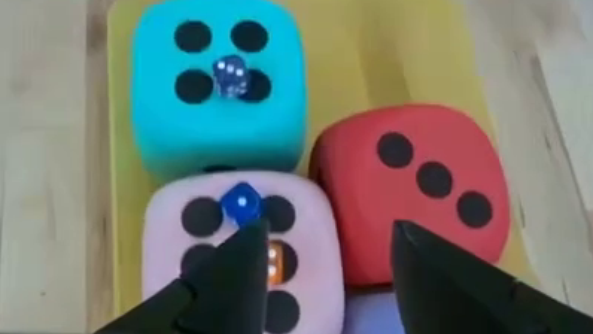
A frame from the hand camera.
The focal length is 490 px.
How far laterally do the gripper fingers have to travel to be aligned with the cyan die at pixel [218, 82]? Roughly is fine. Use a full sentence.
The lateral shift required before the jaws line up with the cyan die at pixel [218, 82] is 4 centimetres to the left.

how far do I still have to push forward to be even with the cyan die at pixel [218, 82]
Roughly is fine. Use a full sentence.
Depth-wise, along the approach, the cyan die at pixel [218, 82] lies in front of the fingers by 11 centimetres.

